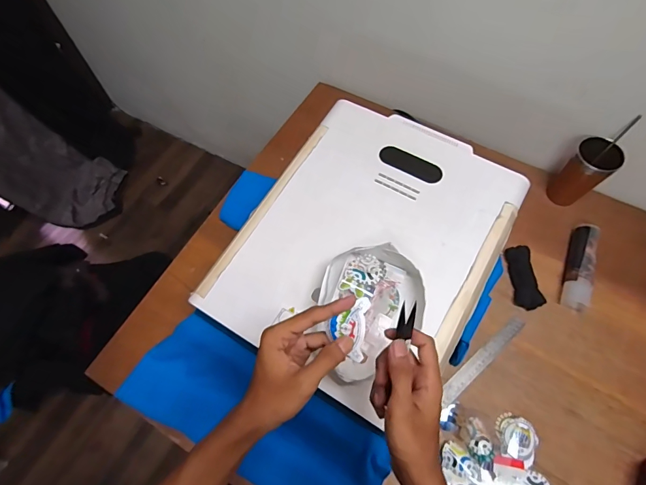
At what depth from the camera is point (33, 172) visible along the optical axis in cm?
171.4

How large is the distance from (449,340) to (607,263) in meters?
0.444

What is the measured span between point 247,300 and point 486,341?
0.465 m

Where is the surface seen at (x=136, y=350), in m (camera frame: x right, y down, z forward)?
(-0.376, 0.216, 0.757)

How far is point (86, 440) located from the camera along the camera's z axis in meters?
1.385

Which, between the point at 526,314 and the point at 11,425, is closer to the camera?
the point at 526,314

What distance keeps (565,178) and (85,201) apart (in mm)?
1945

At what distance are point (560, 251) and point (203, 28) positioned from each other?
188.4 cm

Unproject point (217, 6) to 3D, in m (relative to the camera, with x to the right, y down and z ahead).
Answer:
(-0.525, -1.174, 1.879)

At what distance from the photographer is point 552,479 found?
652 millimetres

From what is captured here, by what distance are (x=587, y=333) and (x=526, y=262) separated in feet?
0.560

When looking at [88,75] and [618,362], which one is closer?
[618,362]

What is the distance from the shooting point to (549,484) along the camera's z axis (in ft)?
2.127

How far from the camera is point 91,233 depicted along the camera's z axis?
68.62 inches

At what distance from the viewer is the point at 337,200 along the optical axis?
0.694 meters

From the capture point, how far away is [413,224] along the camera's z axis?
0.665 m

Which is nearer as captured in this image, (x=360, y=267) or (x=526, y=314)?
(x=360, y=267)

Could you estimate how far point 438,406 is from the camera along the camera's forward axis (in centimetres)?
37.5

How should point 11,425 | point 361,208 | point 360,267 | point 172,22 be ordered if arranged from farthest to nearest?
point 172,22, point 11,425, point 361,208, point 360,267

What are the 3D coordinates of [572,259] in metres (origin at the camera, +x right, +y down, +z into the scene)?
(0.503, 0.035, 0.784)

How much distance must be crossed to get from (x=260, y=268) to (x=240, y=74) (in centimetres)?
169.0

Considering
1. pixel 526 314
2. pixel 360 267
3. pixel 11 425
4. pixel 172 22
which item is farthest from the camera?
pixel 172 22

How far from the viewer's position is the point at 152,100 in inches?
79.84
